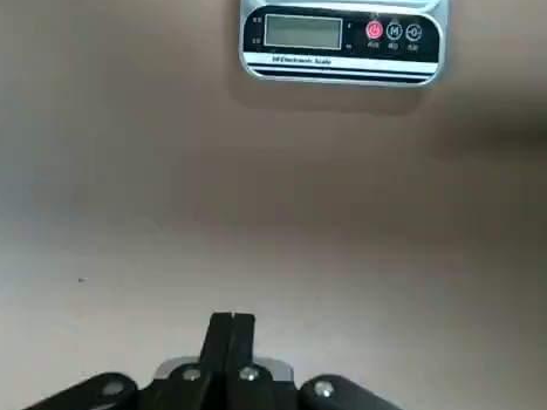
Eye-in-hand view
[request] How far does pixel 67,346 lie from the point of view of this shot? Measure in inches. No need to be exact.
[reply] 14 inches
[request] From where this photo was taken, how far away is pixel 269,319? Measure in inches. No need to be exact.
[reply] 14 inches
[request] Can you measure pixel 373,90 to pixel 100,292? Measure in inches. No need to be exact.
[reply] 10 inches
